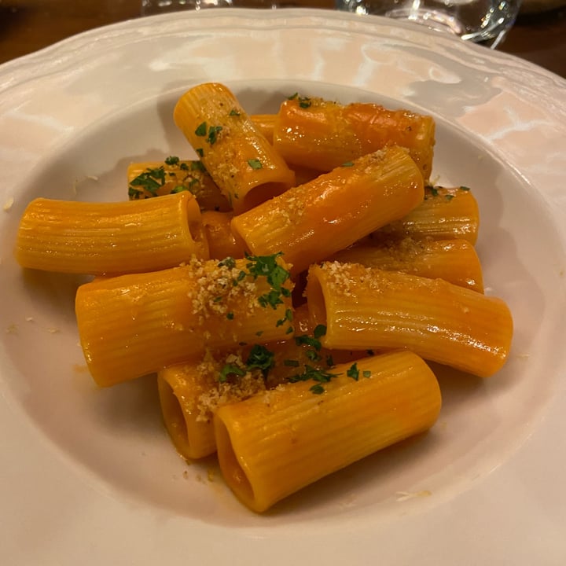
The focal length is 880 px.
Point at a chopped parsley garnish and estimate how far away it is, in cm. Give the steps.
Pixel: (271, 277)
Edges: (260, 255), (280, 303)
Size in pixels = √((280 - 260)² + (303 - 255)²) = 52 px
Actual size ≈ 1.1 cm
Depth = focal length × actual size / size in pixels = 880 × 1.1 / 52 = 18.6 cm
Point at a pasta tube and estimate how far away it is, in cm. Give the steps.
Pixel: (322, 425)
Edges: (220, 466), (435, 378)
Size in pixels = √((435 - 220)² + (466 - 378)²) = 232 px
Actual size ≈ 4.6 cm
Depth = focal length × actual size / size in pixels = 880 × 4.6 / 232 = 17.4 cm
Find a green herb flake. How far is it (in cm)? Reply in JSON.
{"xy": [260, 359], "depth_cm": 18.6}
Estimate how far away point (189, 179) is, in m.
0.22
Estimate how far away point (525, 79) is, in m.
0.25
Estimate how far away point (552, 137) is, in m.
0.24
